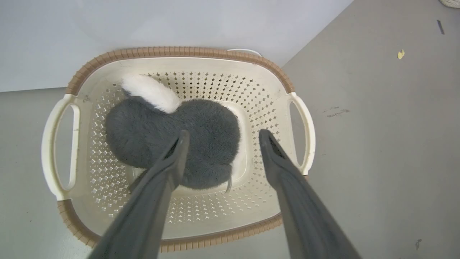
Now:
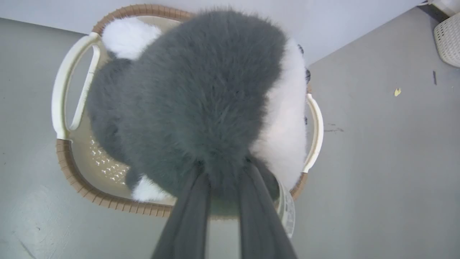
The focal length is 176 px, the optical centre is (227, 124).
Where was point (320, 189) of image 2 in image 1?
[337, 177]
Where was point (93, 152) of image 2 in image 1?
[98, 199]
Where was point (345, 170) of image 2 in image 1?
[360, 151]
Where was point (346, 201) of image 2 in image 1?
[369, 184]
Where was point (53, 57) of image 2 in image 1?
[49, 114]
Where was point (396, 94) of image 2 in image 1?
[400, 57]
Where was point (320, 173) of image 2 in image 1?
[333, 162]
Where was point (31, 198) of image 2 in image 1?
[61, 246]
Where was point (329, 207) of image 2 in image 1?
[351, 194]
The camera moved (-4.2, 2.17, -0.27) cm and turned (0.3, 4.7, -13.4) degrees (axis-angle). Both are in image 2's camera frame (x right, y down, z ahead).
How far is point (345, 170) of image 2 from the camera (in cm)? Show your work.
In image 1: (360, 151)
Lens distortion: small
With the camera's turn undone = (360, 151) rotated by (-0.3, -4.7, 13.4) degrees = (330, 177)
Parallax in x = 330 - 345 = -15 px
Pixels from centre = 330 - 227 = 103 px
Depth = (focal length × move right - pixels from centre × move ahead) / parallax = (176 × (-4.2) - 103 × (-0.27)) / (-15) = (-739.2 - (-27.81)) / (-15) = -711.39 / (-15) = 47.4 cm
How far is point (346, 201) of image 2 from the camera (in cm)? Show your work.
In image 1: (369, 184)
Lens distortion: too large to triangulate
Depth ≈ 45.7 cm
